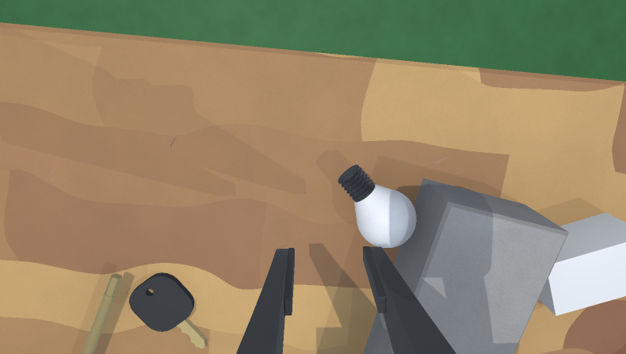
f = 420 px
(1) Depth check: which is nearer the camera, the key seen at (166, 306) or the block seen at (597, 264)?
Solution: the block
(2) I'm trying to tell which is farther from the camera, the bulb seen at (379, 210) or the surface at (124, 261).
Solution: the surface at (124, 261)
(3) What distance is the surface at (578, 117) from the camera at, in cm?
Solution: about 19.2 cm
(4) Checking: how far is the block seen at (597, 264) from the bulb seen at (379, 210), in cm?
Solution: about 9.6 cm
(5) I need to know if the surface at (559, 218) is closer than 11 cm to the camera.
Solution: no
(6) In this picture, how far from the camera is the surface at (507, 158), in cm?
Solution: about 19.6 cm
